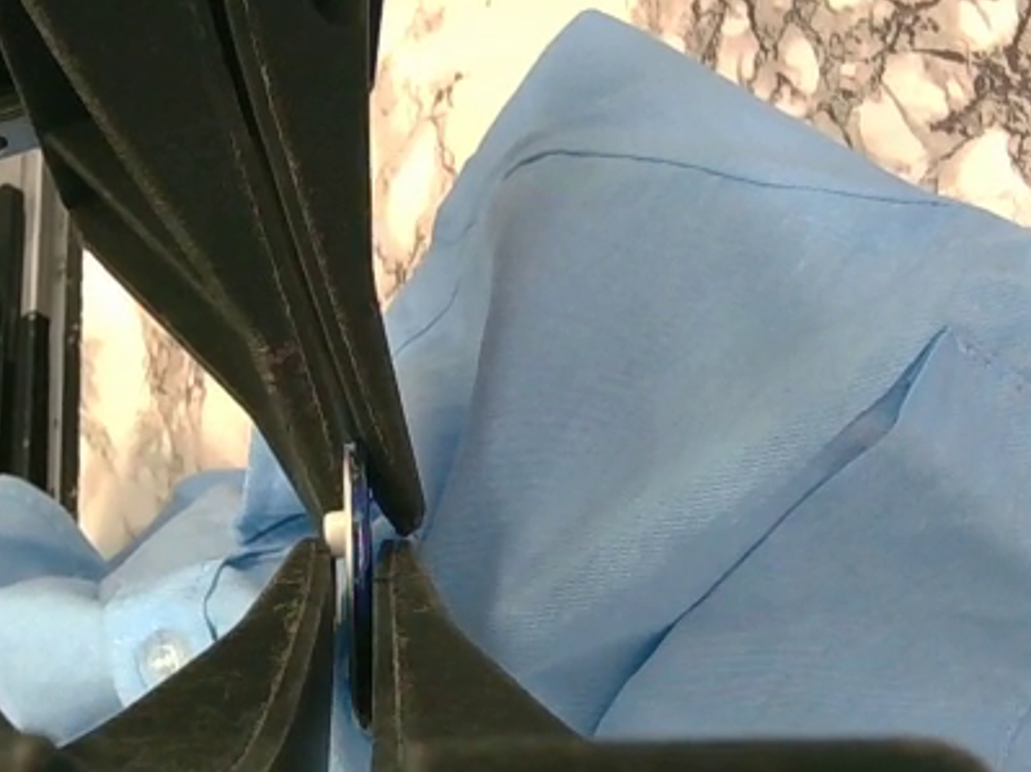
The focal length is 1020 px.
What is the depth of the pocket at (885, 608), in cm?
21.0
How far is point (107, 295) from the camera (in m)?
0.490
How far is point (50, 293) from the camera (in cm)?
52.7
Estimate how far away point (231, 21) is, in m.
0.124
